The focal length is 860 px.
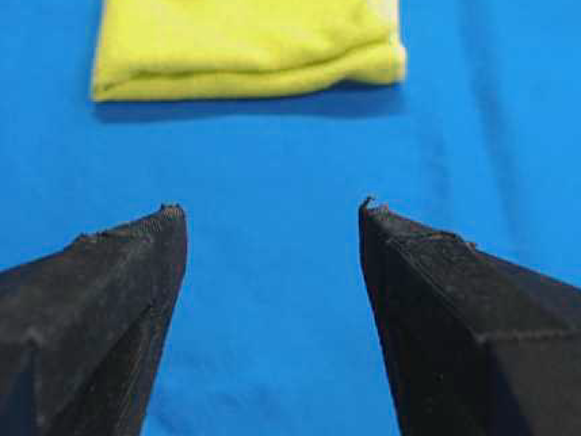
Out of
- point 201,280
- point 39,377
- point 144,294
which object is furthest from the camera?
point 201,280

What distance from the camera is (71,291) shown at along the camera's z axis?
0.358 ft

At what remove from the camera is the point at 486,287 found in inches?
4.41

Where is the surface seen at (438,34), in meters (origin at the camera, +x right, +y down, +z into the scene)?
(0.075, -0.094, 0.441)

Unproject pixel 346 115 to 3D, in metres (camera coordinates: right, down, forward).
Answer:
(0.027, -0.049, 0.413)

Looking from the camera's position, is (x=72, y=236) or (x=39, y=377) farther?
(x=72, y=236)

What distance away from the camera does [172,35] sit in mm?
413

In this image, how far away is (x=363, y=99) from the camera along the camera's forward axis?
41.8 centimetres

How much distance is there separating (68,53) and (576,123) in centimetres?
25.5

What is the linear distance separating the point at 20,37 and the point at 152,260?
34.5 cm

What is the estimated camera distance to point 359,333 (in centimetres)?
34.2

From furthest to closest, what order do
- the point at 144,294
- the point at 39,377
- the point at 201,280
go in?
the point at 201,280 > the point at 144,294 > the point at 39,377

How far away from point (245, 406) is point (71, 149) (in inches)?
6.16

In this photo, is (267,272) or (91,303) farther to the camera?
(267,272)

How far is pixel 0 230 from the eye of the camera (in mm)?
375

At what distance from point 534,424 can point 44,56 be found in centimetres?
39.8

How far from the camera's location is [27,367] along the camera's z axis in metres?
0.091

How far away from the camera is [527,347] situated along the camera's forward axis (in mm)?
93

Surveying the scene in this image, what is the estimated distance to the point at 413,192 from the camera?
38.3 centimetres

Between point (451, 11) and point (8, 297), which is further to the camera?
point (451, 11)

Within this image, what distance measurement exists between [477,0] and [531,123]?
0.282 ft

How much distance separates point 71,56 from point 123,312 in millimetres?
340

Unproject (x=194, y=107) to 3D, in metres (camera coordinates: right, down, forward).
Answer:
(-0.047, -0.054, 0.419)
